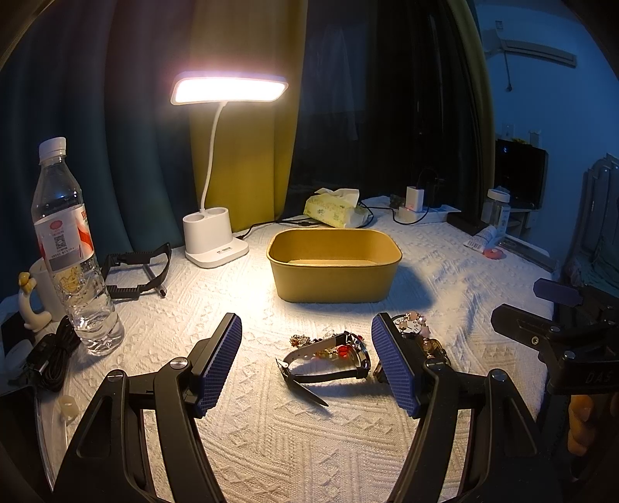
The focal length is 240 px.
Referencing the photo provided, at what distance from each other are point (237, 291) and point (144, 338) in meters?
0.138

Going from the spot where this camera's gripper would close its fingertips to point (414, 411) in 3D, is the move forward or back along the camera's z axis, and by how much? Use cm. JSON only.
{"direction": "back", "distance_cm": 7.2}

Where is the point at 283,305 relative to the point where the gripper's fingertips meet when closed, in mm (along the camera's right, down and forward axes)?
(-27, 28, 150)

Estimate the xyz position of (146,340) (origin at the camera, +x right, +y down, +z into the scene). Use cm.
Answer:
(-17.5, 9.6, 20.4)

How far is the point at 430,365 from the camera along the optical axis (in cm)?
7.0

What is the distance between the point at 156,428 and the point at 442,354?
0.822 feet

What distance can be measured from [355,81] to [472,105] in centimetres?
54.9

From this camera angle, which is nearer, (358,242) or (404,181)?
(358,242)

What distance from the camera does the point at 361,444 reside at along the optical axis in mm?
124

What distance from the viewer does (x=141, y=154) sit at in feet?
1.053

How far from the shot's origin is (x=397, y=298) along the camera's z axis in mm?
285

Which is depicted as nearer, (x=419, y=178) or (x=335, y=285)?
(x=335, y=285)

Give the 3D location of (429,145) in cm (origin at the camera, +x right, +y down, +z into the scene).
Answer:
(57.3, -49.9, 92.4)

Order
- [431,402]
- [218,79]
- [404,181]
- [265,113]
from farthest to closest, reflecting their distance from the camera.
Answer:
[404,181]
[265,113]
[218,79]
[431,402]

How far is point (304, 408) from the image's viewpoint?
15.7cm

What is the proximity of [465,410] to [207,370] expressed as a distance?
199mm

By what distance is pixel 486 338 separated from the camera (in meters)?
0.201

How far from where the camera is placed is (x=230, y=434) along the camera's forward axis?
5.12 inches

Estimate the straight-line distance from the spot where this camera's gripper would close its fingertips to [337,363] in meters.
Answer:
0.098

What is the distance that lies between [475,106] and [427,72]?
292mm

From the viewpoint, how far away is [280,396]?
167 millimetres

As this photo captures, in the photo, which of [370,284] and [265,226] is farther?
[265,226]

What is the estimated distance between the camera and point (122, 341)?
195 millimetres

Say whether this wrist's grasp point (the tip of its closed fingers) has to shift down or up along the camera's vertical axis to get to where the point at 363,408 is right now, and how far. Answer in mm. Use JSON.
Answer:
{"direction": "down", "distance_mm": 87}

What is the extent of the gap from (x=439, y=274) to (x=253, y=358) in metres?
0.290

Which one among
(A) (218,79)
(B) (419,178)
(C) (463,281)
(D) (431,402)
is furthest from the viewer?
(B) (419,178)

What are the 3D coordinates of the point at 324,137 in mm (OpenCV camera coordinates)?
(52, -337, 636)
